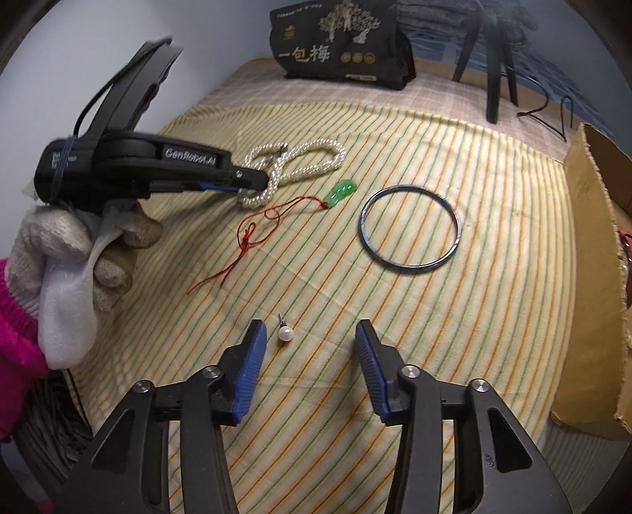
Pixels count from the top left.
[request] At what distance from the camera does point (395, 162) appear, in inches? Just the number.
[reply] 7.2
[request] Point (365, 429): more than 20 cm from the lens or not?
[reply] no
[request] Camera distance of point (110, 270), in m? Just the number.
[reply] 0.117
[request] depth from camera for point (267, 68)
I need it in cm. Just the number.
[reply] 41.3
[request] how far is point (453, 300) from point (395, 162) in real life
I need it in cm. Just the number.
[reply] 12.2
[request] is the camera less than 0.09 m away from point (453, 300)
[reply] no
